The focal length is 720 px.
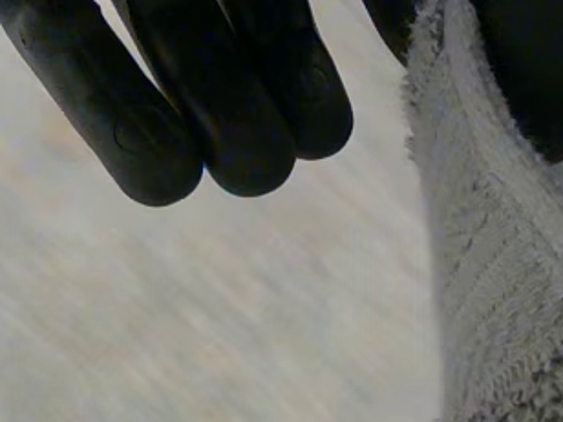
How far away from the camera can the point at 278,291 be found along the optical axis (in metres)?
0.570

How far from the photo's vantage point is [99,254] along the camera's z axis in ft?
1.846

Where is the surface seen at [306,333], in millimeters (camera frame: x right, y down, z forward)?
(20, 97, 569)

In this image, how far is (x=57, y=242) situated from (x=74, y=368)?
0.317 feet

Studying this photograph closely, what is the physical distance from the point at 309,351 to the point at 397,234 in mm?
117

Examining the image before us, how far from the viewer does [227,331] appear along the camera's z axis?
56.5 cm

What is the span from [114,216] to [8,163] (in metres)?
0.090

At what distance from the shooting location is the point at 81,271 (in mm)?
561

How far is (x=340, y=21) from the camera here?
59.2cm

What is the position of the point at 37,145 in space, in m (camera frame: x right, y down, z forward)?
(-0.188, -0.051, 0.566)

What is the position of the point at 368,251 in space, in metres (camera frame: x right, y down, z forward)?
(0.071, 0.032, 0.577)

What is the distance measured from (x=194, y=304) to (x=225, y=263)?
39mm

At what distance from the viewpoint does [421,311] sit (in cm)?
57.6

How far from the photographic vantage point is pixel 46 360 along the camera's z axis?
55.4cm

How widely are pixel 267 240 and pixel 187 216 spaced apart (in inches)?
2.59

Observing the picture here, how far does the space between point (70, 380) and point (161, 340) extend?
74 millimetres

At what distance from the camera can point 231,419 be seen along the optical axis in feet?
1.835

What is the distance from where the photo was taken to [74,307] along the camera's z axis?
21.98 inches
